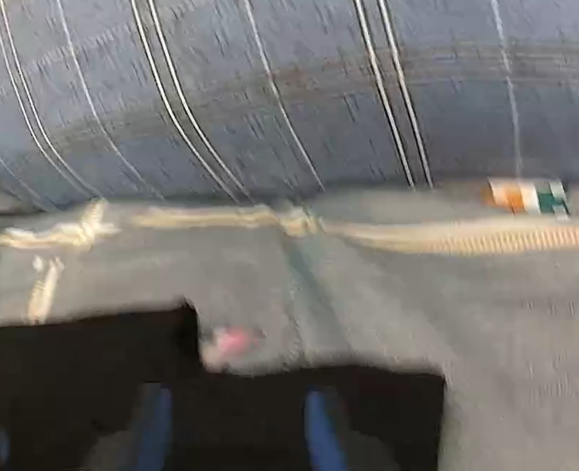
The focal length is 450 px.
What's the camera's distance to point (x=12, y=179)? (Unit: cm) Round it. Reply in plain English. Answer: In this image, the depth of point (x=12, y=179) is roughly 42cm.
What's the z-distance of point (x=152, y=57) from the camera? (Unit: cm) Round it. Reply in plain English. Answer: As far as I can tell, point (x=152, y=57) is 31cm from the camera.
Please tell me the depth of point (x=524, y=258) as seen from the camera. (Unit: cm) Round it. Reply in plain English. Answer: As far as I can tell, point (x=524, y=258) is 24cm from the camera.
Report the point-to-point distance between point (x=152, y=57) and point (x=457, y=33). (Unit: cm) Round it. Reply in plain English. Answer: The segment joining point (x=152, y=57) and point (x=457, y=33) has a length of 21cm.
